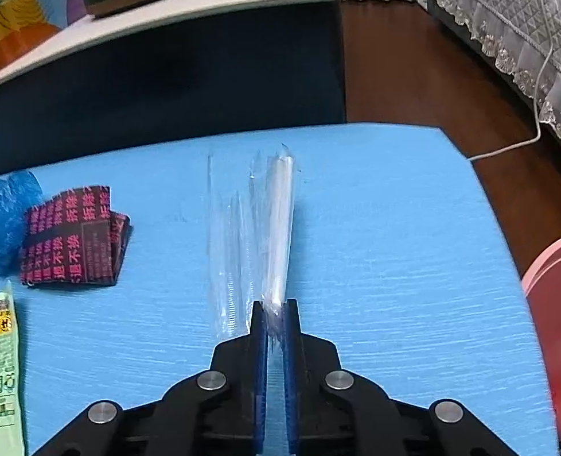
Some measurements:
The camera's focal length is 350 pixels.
(1) How much farther from the camera is point (452, 138) than point (103, 298)? (Unit: cm)
Solution: 56.3 centimeters
(2) What's the camera depth reading for point (425, 437)? (Unit: cm)
Solution: 6.2 centimeters
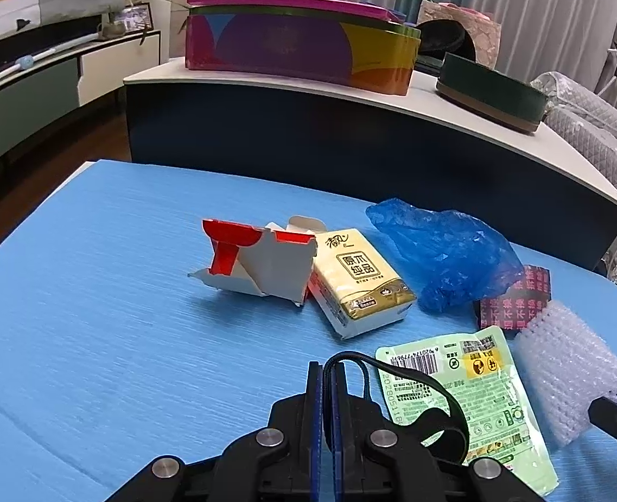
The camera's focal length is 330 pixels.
(3) How much farther from the camera is point (541, 245) than point (169, 373)? (Unit: cm)
Solution: 13.5 centimeters
(4) What's the camera depth reading for point (192, 149)? (Unit: cm)
Solution: 32.9 centimeters
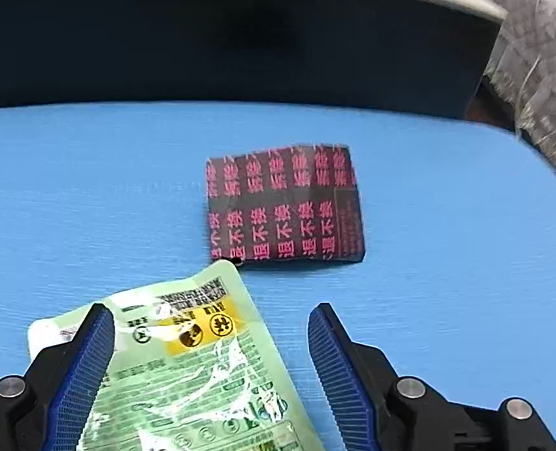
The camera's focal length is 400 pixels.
(5) What's the camera depth reading for point (78, 377)? (Unit: cm)
Solution: 8.1 centimeters
